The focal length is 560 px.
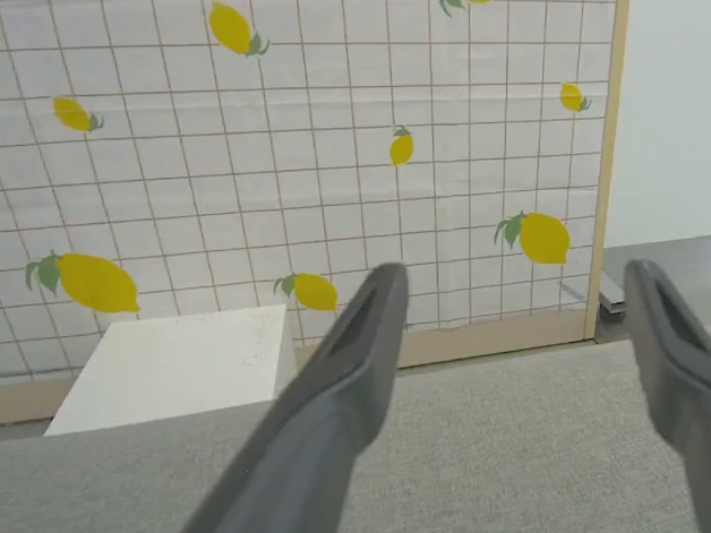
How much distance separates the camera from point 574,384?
0.282m

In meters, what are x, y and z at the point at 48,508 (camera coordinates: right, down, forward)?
(-0.125, 0.101, 0.267)

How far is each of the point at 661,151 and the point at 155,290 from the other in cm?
86.1

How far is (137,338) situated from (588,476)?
0.674 m

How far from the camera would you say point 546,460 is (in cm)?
23.6

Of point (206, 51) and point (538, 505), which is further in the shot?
point (206, 51)

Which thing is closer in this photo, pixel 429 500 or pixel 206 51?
pixel 429 500

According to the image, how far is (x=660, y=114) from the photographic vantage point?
90.2 cm

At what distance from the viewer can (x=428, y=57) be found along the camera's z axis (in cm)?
67.7

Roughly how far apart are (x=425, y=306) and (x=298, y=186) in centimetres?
25.6

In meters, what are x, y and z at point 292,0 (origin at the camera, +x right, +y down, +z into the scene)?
(-0.070, -0.302, 0.647)

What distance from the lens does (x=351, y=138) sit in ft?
2.365

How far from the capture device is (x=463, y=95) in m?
0.699

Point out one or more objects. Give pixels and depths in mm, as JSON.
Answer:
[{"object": "white box", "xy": [169, 367], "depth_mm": 729}, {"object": "lemon-print wall", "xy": [110, 137], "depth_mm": 711}]

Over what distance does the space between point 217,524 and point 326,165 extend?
2.252ft

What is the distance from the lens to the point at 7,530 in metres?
0.258

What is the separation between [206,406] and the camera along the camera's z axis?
647 millimetres
